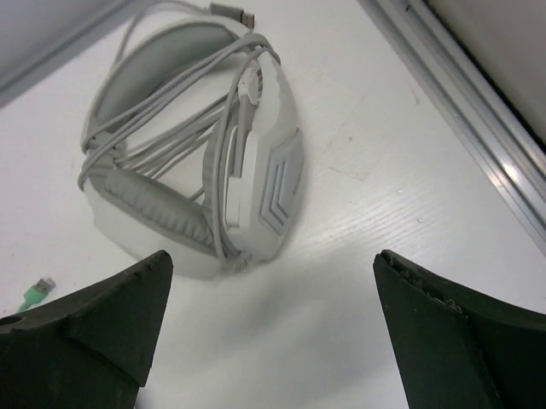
The distance from the camera to the green plug at 35,294 is 32.5 cm.
The image puts the spot at 508,223 at a depth of 25.4 cm.
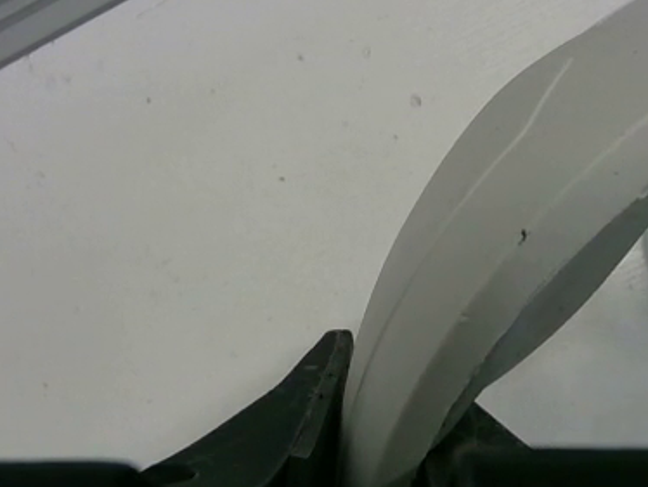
The distance from the camera to the spot at 505,175 is 7.8 cm.
The image puts the spot at 581,467 at a depth of 3.2 cm.
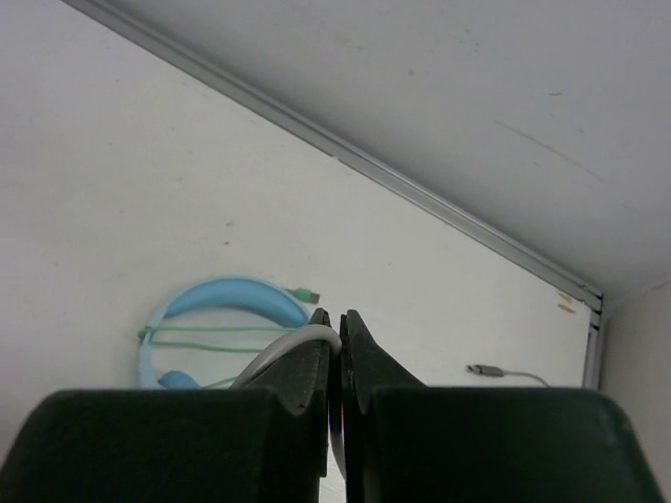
The distance from the camera to the spot at 108,285 is 45.7 cm.
The image puts the spot at 36,224 at a depth of 46.0 cm.
